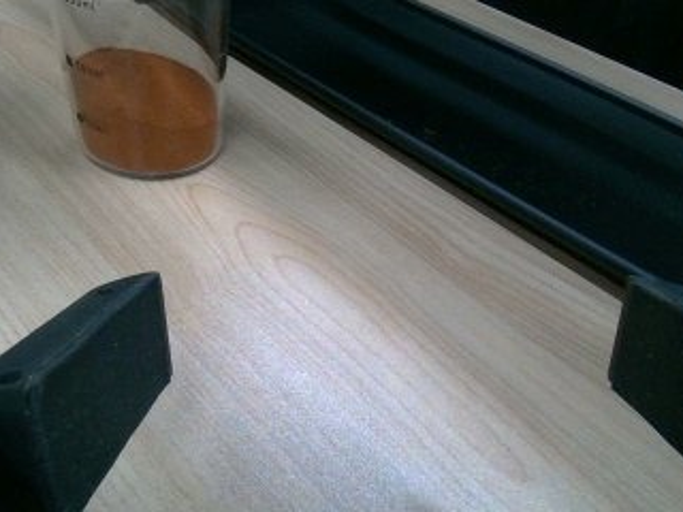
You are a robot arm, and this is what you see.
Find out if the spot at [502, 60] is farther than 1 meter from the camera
no
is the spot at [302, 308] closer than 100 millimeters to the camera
no
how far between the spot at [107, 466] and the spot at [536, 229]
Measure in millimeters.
276 millimeters
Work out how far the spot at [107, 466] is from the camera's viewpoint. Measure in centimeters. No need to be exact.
7 centimeters
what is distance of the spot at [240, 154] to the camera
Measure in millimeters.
290 millimeters
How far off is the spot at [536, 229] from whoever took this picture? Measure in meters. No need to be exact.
0.29 meters
